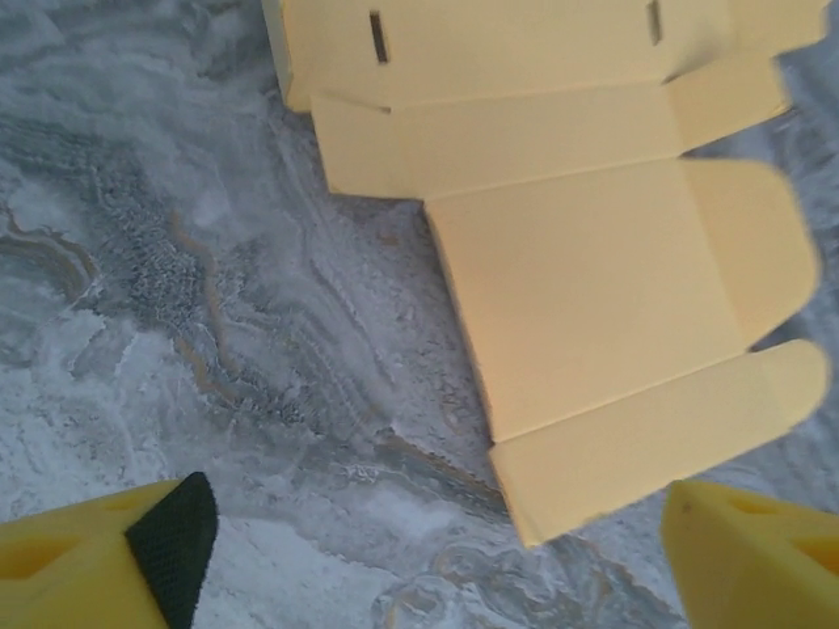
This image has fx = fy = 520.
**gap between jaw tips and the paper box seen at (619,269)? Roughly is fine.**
18 cm

